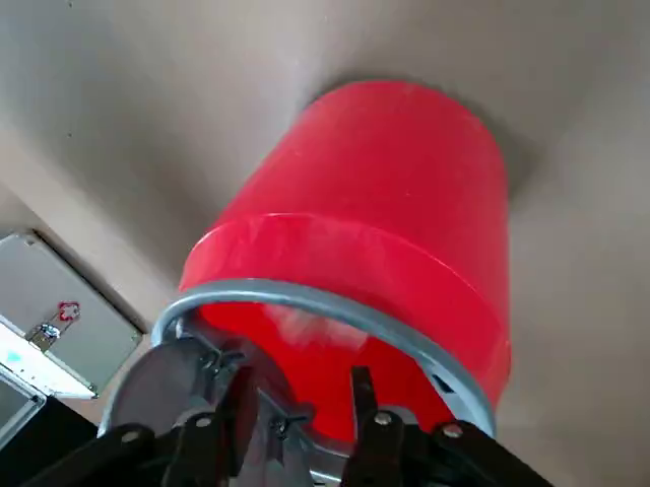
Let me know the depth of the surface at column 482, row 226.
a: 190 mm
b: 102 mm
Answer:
a: 190 mm
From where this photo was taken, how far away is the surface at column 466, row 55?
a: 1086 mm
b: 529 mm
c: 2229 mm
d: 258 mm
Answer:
d: 258 mm
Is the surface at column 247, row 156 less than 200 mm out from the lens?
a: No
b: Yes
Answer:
a: No
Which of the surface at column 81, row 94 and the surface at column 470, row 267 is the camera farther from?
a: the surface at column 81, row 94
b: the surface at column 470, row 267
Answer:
a: the surface at column 81, row 94
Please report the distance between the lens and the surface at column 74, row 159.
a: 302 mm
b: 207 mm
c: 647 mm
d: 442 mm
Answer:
d: 442 mm
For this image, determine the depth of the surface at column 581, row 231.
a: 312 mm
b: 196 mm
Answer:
a: 312 mm
